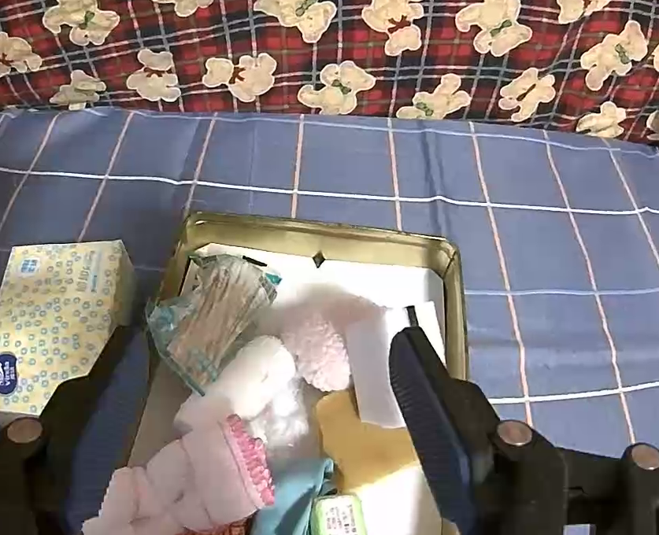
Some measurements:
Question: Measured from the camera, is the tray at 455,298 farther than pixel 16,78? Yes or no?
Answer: no

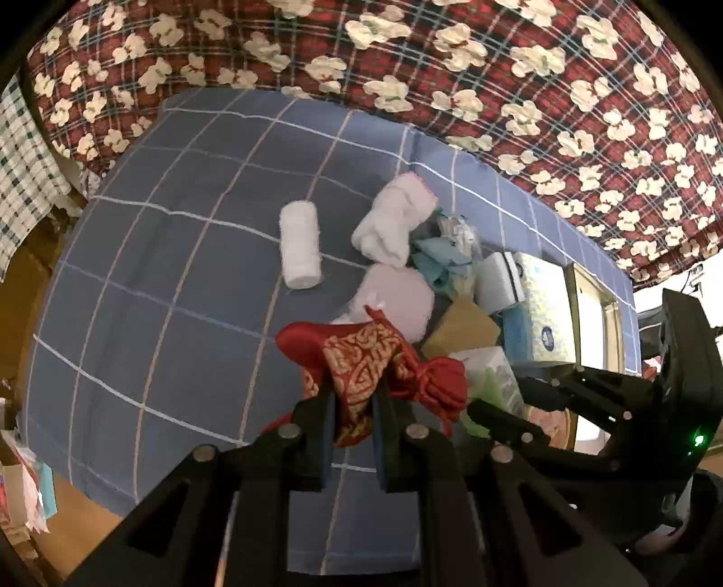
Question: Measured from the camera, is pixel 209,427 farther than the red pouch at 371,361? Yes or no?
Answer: yes

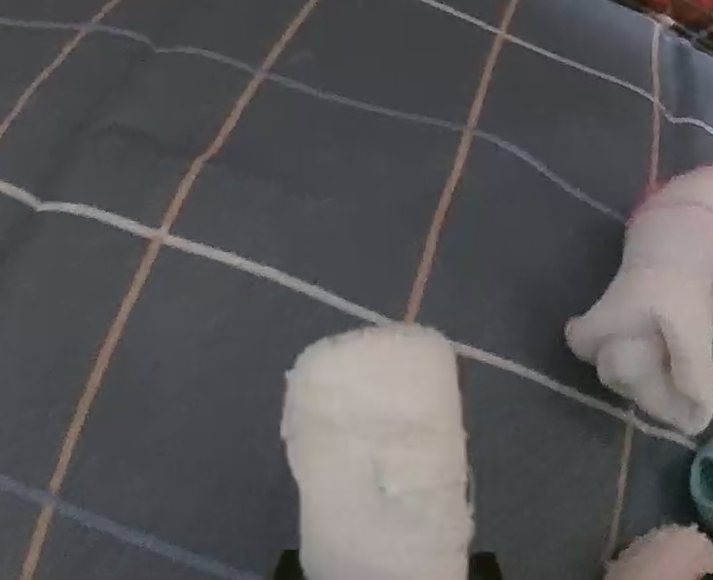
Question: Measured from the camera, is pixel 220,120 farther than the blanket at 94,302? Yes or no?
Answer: yes

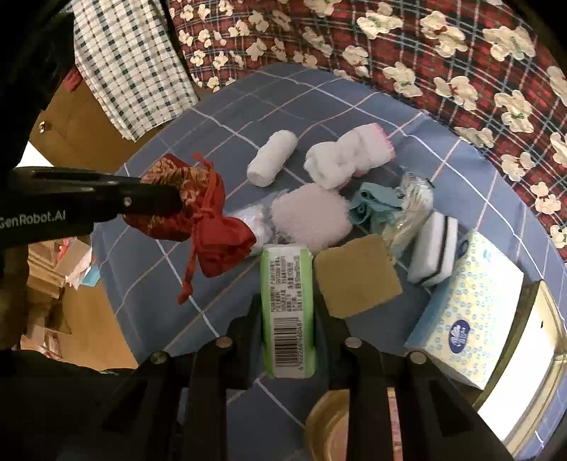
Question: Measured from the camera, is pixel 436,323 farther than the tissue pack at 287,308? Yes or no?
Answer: yes

